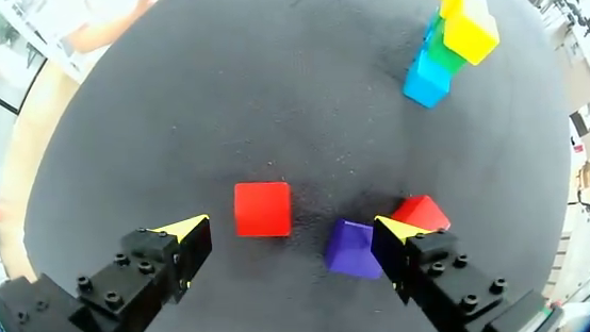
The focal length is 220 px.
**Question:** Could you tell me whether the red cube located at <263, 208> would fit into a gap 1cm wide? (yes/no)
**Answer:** No.

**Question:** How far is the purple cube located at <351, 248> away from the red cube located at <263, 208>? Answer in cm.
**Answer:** Approx. 5.4cm.

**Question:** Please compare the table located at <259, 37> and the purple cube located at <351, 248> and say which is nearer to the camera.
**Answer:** The purple cube.

